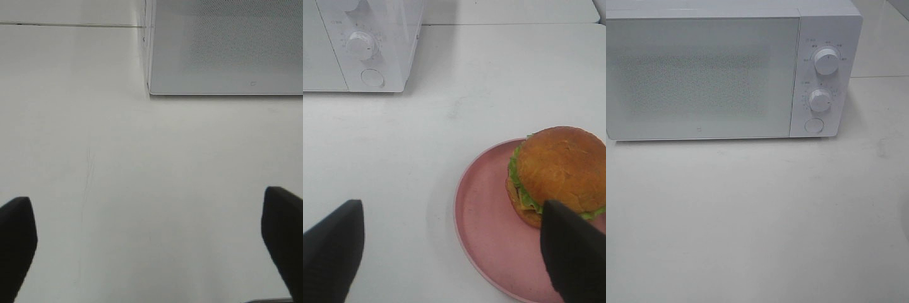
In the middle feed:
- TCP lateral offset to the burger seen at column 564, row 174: 110 millimeters to the right
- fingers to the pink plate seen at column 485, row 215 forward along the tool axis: 217 millimeters
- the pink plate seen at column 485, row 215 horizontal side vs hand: right
